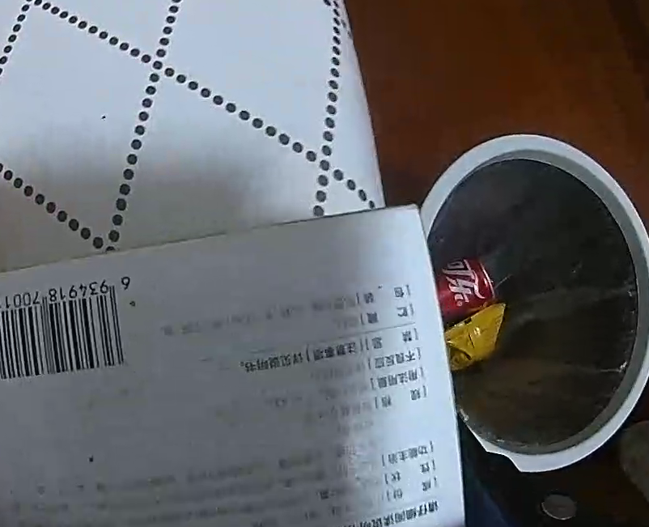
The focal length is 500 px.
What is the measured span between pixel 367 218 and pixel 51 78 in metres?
0.119

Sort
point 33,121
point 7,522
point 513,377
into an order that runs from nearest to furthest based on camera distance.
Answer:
point 7,522, point 33,121, point 513,377

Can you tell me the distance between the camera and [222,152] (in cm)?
14.1

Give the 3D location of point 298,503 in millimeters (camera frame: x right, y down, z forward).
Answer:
(-3, 39, 75)

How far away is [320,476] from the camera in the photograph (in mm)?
76

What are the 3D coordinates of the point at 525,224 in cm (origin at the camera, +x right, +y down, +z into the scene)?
(19.8, -3.7, 46.0)

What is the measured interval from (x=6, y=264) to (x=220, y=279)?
0.088 metres

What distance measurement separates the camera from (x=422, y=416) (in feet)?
0.268

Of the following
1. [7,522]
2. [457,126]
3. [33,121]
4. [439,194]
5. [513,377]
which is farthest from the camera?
[457,126]

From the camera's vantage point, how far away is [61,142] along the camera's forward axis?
0.133 metres

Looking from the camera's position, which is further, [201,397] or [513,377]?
[513,377]

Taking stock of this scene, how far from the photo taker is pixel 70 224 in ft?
0.426

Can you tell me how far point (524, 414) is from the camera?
0.413m

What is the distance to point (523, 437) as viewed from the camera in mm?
353

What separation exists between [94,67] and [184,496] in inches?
5.19

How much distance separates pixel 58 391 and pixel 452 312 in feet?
1.571

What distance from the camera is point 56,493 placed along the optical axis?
2.61 inches

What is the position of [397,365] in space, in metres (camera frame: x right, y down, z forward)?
(0.013, 0.017, 0.082)

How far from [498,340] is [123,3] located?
1.636 feet

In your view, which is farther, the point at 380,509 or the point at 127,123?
the point at 127,123

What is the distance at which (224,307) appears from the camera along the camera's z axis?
0.077 m

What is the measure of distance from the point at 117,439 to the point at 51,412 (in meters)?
0.012

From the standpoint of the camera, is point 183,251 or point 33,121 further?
point 33,121
